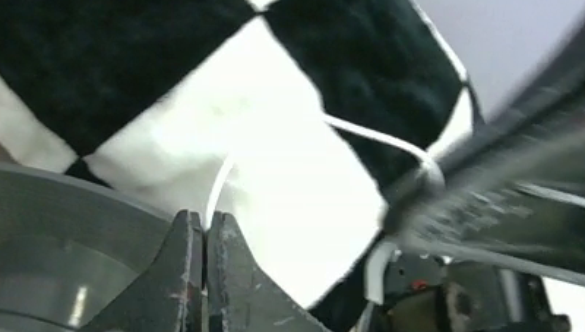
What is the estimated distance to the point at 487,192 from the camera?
177mm

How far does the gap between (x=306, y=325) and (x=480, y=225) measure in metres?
0.11

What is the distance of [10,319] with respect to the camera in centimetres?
26.7

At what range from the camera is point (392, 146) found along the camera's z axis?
411 mm

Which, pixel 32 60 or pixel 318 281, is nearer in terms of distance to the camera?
pixel 32 60

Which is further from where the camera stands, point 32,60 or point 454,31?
point 454,31

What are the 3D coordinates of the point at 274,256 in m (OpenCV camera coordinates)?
(-0.012, 0.050, 0.354)

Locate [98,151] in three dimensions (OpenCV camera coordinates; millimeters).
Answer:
(-112, -8, 353)

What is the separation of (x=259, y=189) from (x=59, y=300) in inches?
4.79

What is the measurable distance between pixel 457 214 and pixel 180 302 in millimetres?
105

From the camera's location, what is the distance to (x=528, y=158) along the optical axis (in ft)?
0.57

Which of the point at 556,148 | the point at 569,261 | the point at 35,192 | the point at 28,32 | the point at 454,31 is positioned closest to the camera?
the point at 556,148

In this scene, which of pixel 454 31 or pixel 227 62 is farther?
pixel 454 31

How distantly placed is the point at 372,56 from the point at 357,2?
36mm

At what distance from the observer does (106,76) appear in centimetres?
33.1

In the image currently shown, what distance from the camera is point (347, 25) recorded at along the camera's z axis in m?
0.39

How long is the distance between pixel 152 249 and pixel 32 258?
5.8cm

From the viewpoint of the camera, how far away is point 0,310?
0.885ft

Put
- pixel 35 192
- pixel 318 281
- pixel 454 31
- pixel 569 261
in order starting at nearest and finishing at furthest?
pixel 569 261 < pixel 35 192 < pixel 318 281 < pixel 454 31

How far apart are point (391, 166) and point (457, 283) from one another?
139 mm

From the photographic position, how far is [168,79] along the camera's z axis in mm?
333

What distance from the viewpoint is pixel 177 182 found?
1.164 ft

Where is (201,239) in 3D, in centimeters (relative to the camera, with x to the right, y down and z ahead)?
(-1.8, 1.4, 12.2)
